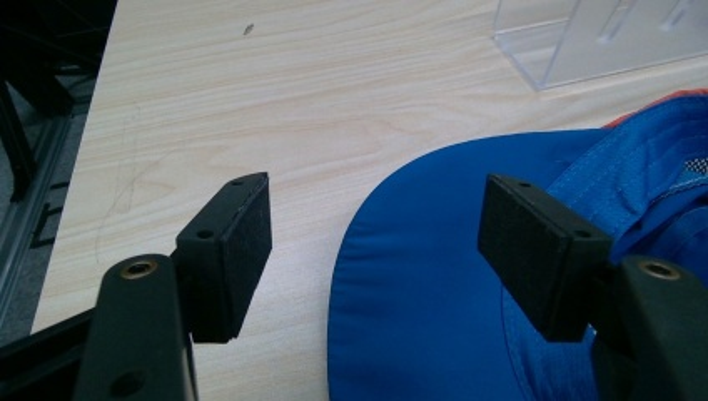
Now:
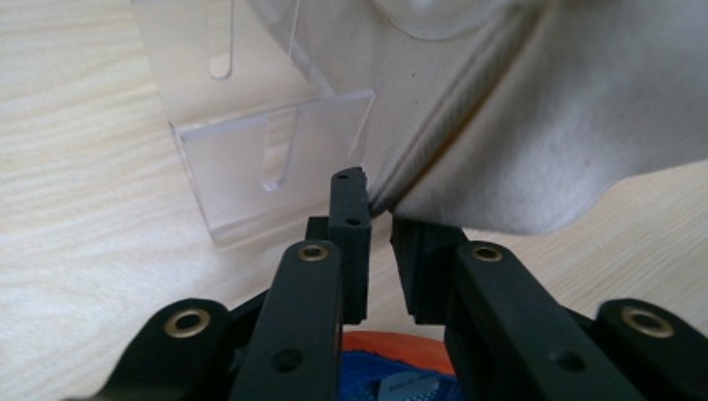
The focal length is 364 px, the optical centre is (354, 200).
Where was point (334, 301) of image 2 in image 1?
on the gripper
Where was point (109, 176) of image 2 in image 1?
[459, 58]
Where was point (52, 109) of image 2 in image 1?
[414, 25]
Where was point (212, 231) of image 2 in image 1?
[541, 84]
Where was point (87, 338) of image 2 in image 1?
[473, 133]
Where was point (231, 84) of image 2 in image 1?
out of view
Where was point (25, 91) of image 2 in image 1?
[396, 17]
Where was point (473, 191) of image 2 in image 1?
out of view
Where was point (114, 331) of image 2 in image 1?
[488, 132]
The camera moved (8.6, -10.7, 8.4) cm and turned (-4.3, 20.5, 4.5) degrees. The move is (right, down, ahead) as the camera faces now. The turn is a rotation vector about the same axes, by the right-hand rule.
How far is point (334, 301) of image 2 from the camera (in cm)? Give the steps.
Match in image 1: it moves with the camera, so can't triangulate
Depth ≈ 6.2 cm
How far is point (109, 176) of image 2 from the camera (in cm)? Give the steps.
Match in image 1: (459, 58)
Lens distortion: small
With the camera's turn undone = (459, 58) rotated by (4.3, -20.5, -4.5) degrees = (315, 28)
Disparity in x = 315 - 109 = 206 px
Pixels from centre = 315 - 354 = -39 px
Depth = (focal length * move right - pixels from centre * move ahead) / disparity = (364 * 8.6 - (-39) * 8.4) / 206 = (3130.4 - (-327.6)) / 206 = 3458 / 206 = 16.8 cm
